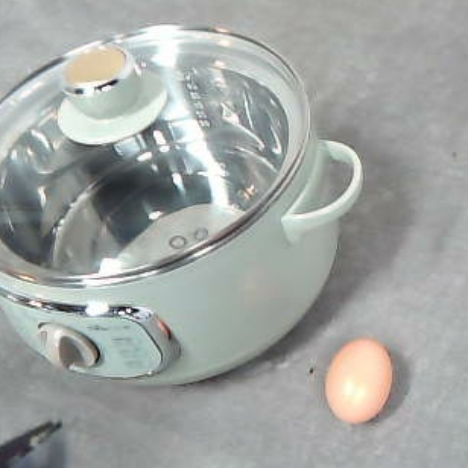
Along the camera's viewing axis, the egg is 43.5 centimetres out.
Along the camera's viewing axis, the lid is 53.8 centimetres out.
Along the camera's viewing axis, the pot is 56.7 centimetres out.
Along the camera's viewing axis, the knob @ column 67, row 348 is 42.0 centimetres out.
